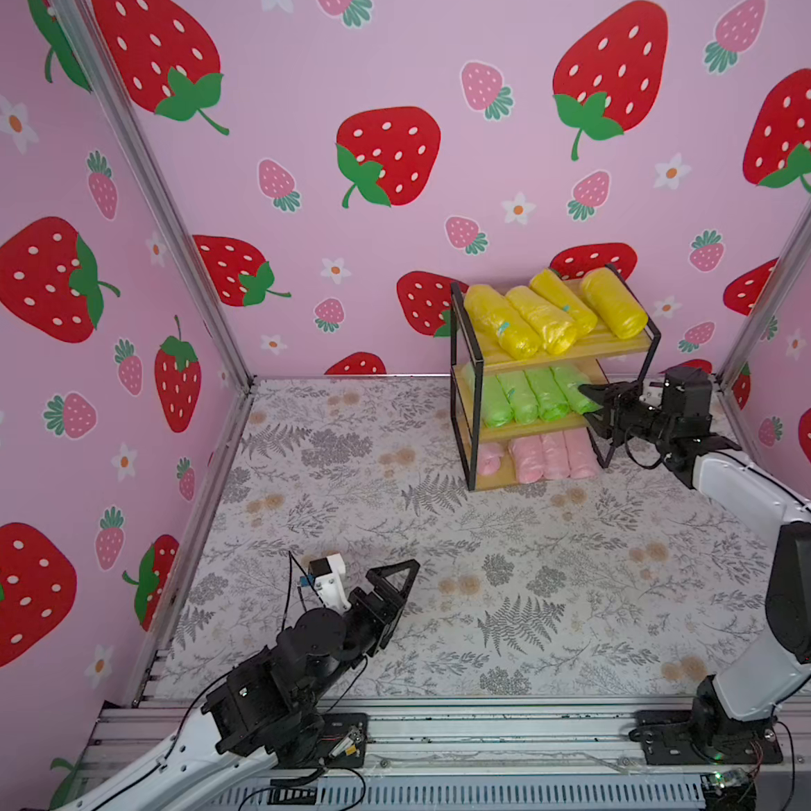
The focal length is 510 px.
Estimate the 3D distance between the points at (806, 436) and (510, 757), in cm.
79.4
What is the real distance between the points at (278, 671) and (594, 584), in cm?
55.2
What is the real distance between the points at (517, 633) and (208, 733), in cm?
48.2
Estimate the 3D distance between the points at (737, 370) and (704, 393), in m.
0.635
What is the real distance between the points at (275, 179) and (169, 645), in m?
0.828
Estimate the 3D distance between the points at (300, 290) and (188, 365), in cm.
27.6
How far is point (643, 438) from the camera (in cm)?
79.0
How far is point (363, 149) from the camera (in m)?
0.875
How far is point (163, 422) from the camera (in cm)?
94.8
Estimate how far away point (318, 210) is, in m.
0.951
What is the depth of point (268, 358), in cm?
121.9
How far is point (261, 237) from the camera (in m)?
0.984
